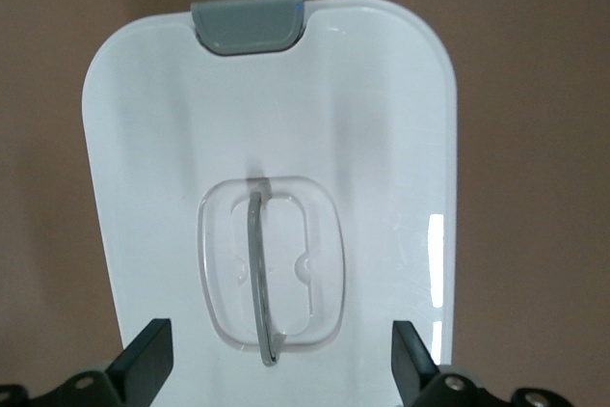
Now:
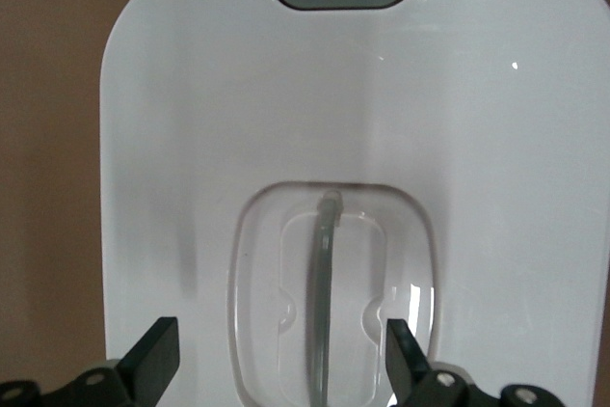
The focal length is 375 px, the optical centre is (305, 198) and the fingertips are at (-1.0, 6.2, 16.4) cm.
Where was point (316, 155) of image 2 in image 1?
[249, 159]
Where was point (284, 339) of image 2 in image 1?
[242, 290]
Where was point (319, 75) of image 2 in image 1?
[243, 103]
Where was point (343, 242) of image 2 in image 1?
[274, 217]
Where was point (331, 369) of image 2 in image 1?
[275, 307]
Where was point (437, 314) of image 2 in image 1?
[345, 261]
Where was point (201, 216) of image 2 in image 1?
[172, 209]
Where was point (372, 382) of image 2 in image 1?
[306, 312]
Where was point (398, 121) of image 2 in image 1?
[303, 131]
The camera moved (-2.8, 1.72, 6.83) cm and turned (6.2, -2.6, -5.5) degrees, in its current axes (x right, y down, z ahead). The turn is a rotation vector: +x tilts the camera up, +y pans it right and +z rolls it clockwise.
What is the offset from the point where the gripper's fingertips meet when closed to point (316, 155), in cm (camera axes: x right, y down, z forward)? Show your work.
Same point in image 1: (249, 159)
Lens distortion: small
Without the rotation = (249, 159) rotated by (-6.2, 2.6, 5.5) degrees = (269, 195)
Parallax in x = 269 - 316 = -47 px
Pixels from centre = 269 - 305 = -36 px
Depth = (focal length × move right - pixels from centre × move ahead) / parallax = (375 × (-2.8) - (-36) × 6.83) / (-47) = (-1050 - (-245.88)) / (-47) = -804.12 / (-47) = 17.1 cm
Right of the camera = (x - centre x) × depth / focal length = (316 - 305) × 17.1 / 375 = 0.5 cm
Down from the camera = (y - centre y) × depth / focal length = (155 - 198) × 17.1 / 375 = -2.0 cm
Offset = (right, down, depth) - fingertips = (0.5, -2.0, 17.1) - (-1.0, 6.2, 16.4) = (1.5, -8.2, 0.7) cm
Would the fingertips close on that exact spot? no
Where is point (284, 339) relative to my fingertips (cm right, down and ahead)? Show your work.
Same point in image 1: (242, 290)
Lens distortion: small
Without the rotation = (242, 290) rotated by (-6.2, 2.6, 5.5) degrees = (247, 328)
Parallax in x = 247 - 284 = -37 px
Pixels from centre = 247 - 305 = -58 px
Depth = (focal length × move right - pixels from centre × move ahead) / parallax = (375 × (-2.8) - (-58) × 6.83) / (-37) = (-1050 - (-396.14)) / (-37) = -653.86 / (-37) = 17.7 cm
Right of the camera = (x - centre x) × depth / focal length = (284 - 305) × 17.7 / 375 = -1.0 cm
Down from the camera = (y - centre y) × depth / focal length = (339 - 198) × 17.7 / 375 = 6.7 cm
Offset = (right, down, depth) - fingertips = (-1.0, 6.7, 17.7) - (-1.0, 6.2, 16.4) = (0.0, 0.5, 1.3) cm
Would the fingertips close on that exact spot? maybe
